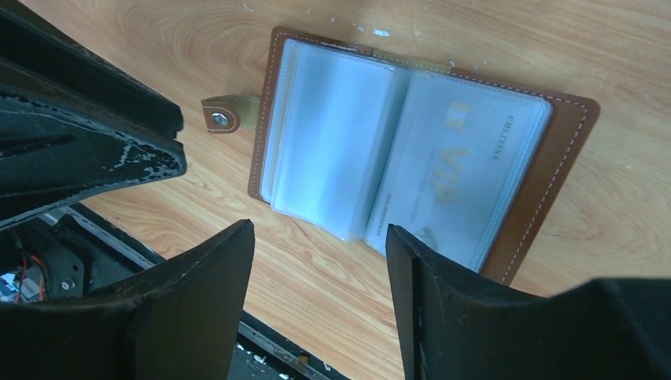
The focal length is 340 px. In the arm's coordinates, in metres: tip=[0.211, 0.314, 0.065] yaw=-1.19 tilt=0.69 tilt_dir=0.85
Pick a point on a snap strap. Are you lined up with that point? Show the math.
Snap strap: at (225, 115)
Spot straight below the gripper: (347, 203)
Offset right in the picture ~ -0.069 m
Offset up in the picture ~ 0.047 m
Picture right, in the arm's axes = (cos(yaw), sin(yaw)) = (cos(-1.19), sin(-1.19)) = (0.372, -0.928)
Picture up, in the arm's axes = (-sin(yaw), cos(yaw)) = (0.928, 0.372)
Move = offset right * picture right + offset up * picture up = -0.069 * (0.372, -0.928) + 0.047 * (0.928, 0.372) = (0.018, 0.082) m
Goal = tip + move = (0.211, 0.314) + (0.018, 0.082) = (0.229, 0.396) m
Length of the move = sqrt(0.018**2 + 0.082**2) = 0.084 m
Lined up (within 0.02 m)? 0.084 >= 0.02, so no
